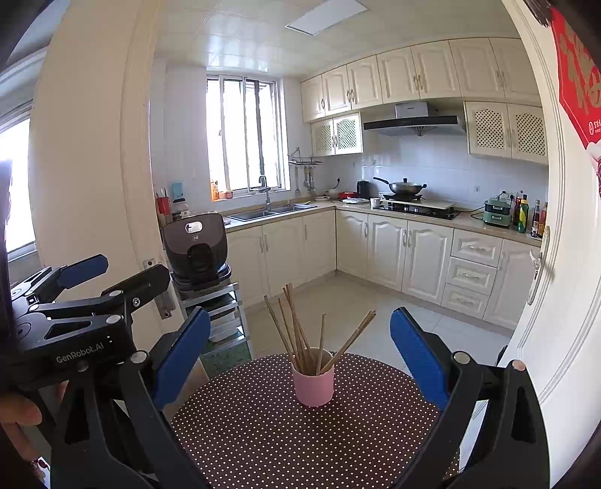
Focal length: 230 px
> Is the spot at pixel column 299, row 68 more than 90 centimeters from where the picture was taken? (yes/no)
yes
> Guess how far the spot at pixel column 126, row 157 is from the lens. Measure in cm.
32.7 centimeters
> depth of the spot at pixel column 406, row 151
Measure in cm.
205.1 centimeters
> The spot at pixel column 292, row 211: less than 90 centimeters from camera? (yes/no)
no
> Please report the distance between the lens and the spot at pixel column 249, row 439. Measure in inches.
12.1 inches
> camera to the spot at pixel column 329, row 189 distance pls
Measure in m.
2.997 meters
